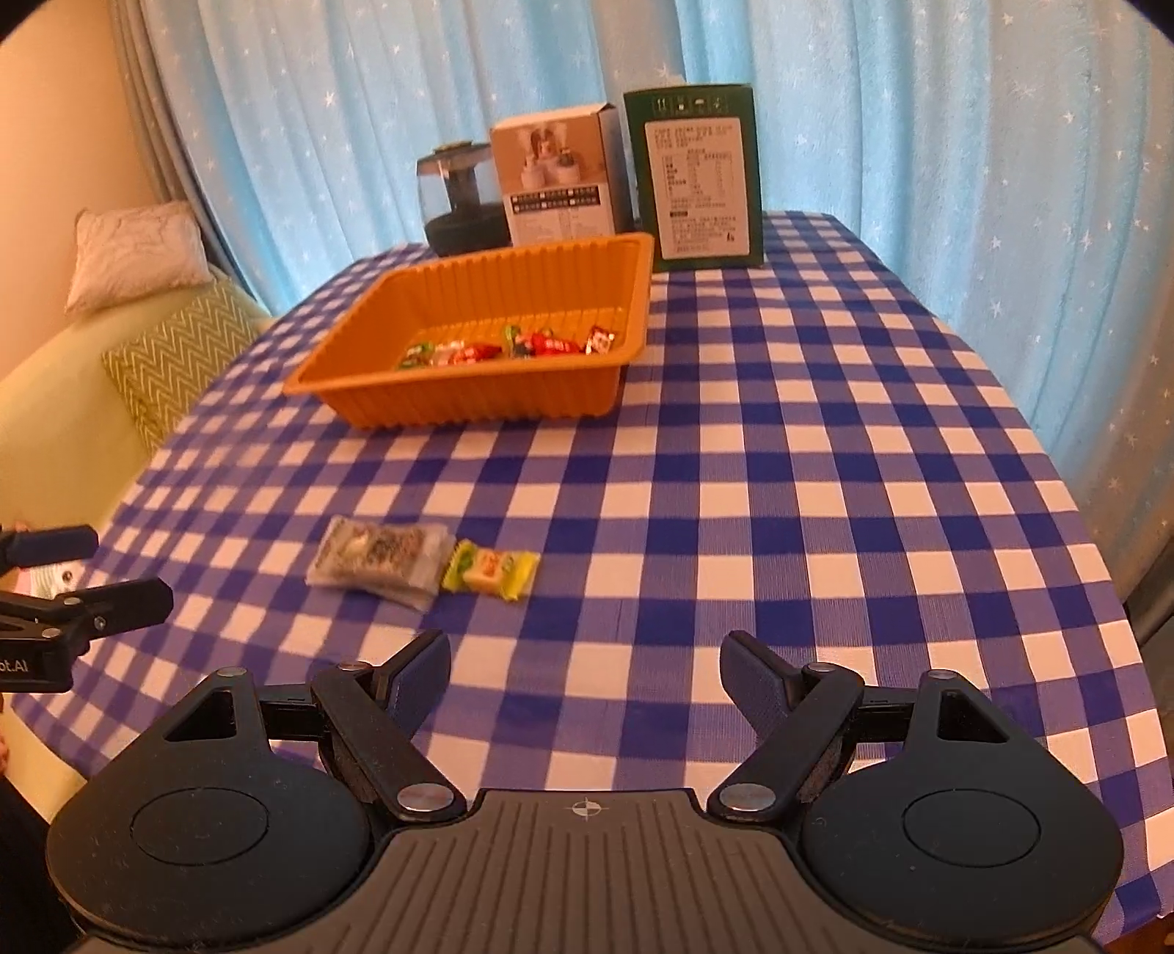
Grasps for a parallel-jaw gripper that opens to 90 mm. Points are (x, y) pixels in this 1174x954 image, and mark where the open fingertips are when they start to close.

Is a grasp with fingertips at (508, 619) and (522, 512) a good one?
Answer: No

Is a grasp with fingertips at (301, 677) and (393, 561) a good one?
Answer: No

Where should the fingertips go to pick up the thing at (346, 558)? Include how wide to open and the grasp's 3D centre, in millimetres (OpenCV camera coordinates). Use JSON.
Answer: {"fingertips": [[358, 619], [459, 515]], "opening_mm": 87, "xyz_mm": [-99, 33, 298]}

